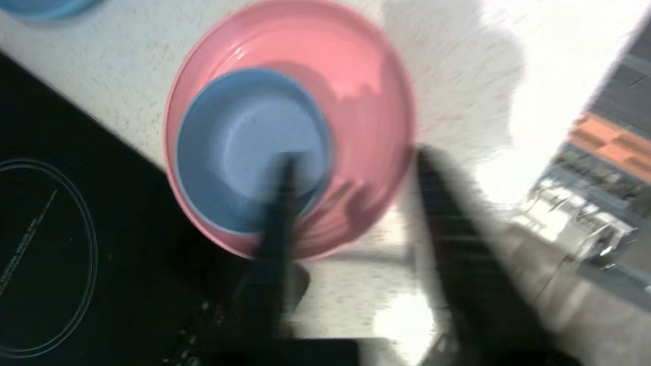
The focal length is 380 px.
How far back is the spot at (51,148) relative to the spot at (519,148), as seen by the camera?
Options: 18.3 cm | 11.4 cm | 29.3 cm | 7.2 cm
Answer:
11.4 cm
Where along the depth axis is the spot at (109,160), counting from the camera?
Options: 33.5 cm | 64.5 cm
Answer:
33.5 cm
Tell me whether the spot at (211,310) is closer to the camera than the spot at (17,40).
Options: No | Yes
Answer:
Yes
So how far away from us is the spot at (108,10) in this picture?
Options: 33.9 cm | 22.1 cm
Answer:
33.9 cm
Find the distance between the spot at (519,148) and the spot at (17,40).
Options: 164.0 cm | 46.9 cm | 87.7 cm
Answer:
46.9 cm
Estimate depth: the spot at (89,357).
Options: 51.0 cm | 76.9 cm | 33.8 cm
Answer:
33.8 cm
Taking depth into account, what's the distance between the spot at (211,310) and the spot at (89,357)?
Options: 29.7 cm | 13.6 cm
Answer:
13.6 cm
